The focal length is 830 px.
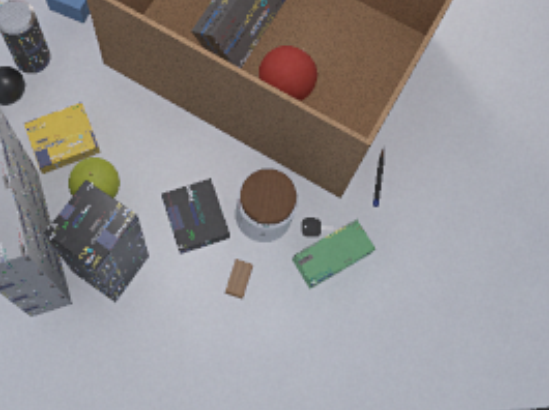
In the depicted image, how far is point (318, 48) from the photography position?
1.24 m

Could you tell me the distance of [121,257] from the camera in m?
0.98

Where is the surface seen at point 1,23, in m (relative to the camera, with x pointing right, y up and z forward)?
(-0.363, 0.240, 1.068)

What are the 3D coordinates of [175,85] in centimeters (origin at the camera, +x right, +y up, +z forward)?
(-13.7, 16.4, 113.2)

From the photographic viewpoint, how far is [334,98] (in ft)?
4.00

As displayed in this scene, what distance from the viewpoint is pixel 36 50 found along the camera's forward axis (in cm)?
113.4

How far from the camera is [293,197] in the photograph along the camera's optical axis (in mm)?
1070

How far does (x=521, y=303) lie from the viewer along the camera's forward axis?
45.75 inches

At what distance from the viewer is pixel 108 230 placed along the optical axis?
92.1 cm

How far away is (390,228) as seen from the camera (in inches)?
46.28

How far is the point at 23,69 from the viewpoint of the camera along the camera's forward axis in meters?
1.18
